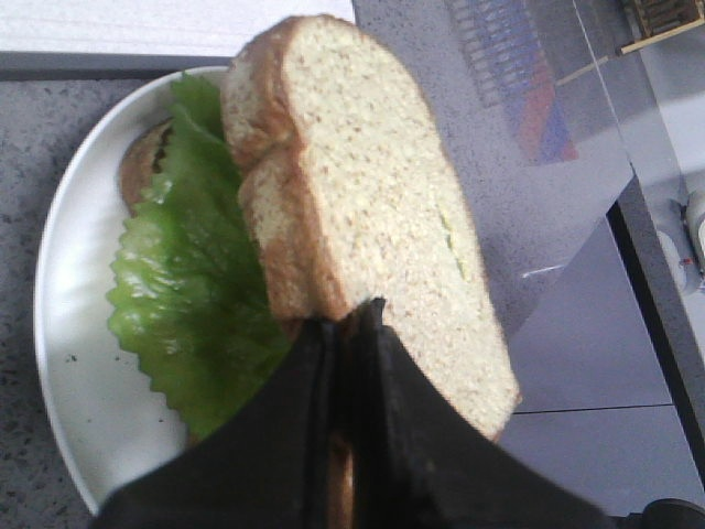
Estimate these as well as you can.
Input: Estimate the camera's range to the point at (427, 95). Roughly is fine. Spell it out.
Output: three hundred sixty-one millimetres
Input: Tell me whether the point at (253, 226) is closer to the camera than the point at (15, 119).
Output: yes
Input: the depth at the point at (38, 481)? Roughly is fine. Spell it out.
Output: one hundred thirty-six millimetres
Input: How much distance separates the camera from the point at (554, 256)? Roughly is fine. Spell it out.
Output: four hundred seventy-two millimetres
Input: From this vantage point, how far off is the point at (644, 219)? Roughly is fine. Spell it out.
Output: eight hundred fifteen millimetres
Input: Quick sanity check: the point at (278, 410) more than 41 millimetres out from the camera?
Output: yes
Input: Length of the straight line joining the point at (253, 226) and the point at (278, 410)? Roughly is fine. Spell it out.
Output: fifty-seven millimetres
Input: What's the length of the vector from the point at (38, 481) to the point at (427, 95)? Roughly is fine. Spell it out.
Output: three hundred three millimetres
